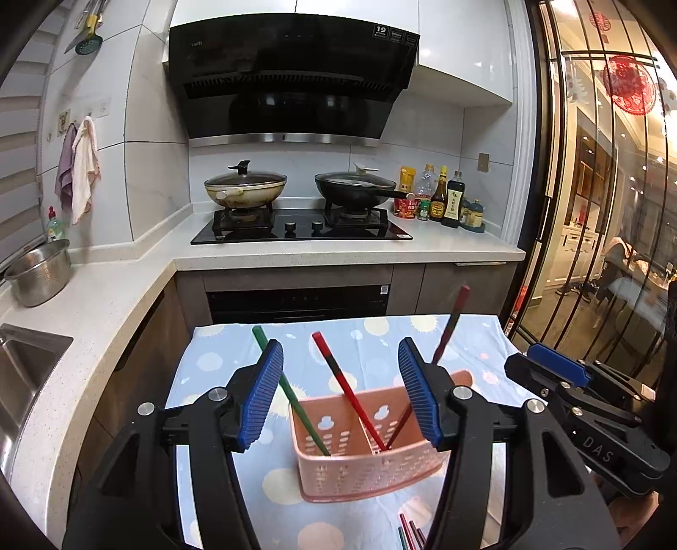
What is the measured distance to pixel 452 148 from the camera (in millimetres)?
1261

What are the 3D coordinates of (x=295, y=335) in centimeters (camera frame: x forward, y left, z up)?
(48.1, 8.3, -11.6)

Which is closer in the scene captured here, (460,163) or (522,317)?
(522,317)

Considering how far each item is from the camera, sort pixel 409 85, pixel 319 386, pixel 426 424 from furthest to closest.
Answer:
pixel 409 85 → pixel 319 386 → pixel 426 424

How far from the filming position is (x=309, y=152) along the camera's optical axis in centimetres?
113.5

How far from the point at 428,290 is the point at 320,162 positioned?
77.2cm

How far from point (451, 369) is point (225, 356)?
0.41m

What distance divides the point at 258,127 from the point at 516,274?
133.0 cm

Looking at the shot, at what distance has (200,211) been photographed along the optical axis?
3.716 feet

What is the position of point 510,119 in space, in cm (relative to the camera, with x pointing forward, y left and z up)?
(85.2, -79.7, 72.0)

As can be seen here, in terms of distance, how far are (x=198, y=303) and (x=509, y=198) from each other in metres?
1.32

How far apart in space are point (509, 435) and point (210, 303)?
2.730 ft

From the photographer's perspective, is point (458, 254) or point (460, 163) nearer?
point (458, 254)

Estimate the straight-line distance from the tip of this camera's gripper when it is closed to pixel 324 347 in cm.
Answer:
7.3

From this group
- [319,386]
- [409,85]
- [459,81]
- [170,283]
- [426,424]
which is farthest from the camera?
[409,85]

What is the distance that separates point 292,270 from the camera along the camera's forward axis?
75.3 centimetres

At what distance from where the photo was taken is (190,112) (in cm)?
80.8

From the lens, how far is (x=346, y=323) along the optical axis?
1.715 feet

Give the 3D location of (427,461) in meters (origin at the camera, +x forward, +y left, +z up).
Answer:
(0.212, -0.094, -0.198)

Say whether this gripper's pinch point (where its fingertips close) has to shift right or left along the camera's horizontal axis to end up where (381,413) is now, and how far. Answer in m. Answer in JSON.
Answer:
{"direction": "right", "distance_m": 0.044}

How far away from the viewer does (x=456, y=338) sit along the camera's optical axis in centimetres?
50.9

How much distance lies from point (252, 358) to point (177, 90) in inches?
40.20

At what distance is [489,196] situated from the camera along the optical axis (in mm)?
1107

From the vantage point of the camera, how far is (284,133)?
1.02 metres

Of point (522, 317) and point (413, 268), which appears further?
point (522, 317)

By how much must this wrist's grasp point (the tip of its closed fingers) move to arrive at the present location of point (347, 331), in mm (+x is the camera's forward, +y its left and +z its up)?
(375, -17, -77)

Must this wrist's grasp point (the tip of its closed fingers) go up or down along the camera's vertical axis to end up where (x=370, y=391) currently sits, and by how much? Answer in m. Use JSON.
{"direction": "down", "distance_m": 0.072}
